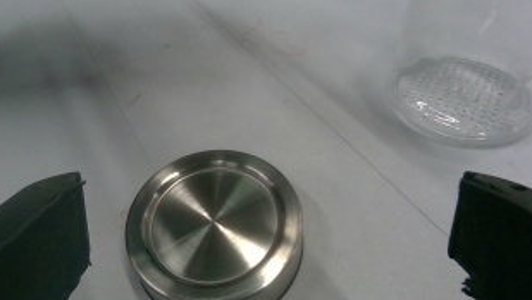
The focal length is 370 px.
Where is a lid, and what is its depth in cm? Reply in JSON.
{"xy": [216, 233], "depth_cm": 14.6}
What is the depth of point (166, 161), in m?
0.20
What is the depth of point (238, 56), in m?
0.25
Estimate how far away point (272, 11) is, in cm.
27.6
